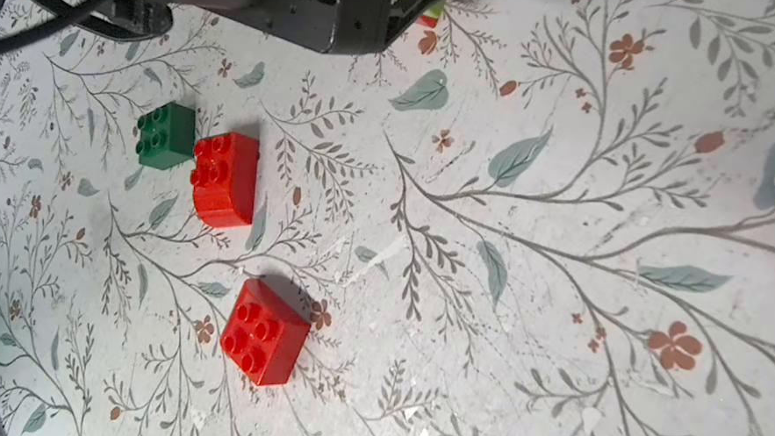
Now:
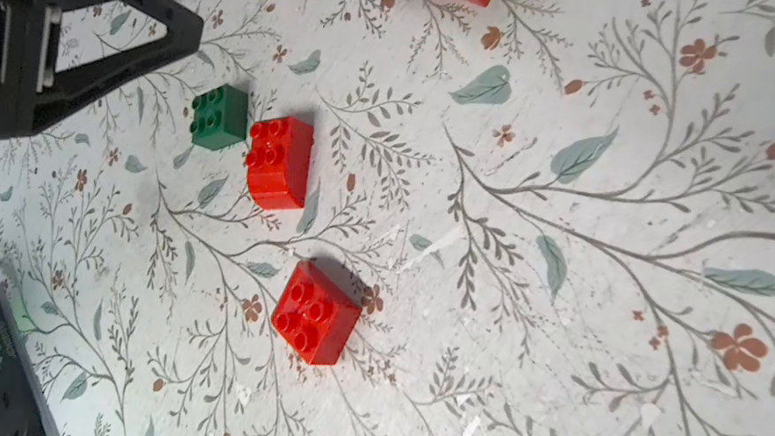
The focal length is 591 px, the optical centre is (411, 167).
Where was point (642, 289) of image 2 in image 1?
[579, 291]
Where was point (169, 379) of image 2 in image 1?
[126, 406]
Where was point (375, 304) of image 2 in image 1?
[323, 320]
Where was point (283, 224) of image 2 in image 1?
[233, 241]
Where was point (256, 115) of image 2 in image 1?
[203, 131]
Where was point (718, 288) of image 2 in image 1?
[652, 286]
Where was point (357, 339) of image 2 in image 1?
[307, 356]
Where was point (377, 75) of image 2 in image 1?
[319, 85]
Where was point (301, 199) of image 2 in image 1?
[248, 216]
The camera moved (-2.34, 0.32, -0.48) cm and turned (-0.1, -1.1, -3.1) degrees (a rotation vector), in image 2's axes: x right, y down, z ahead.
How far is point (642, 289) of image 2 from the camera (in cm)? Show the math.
Match in image 1: (579, 291)
Lens distortion: small, but non-square pixels can throw off triangulation
Depth ~ 23.0 cm
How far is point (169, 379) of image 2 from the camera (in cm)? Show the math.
Match in image 1: (126, 406)
Lens distortion: small, but non-square pixels can throw off triangulation
Depth ~ 37.3 cm
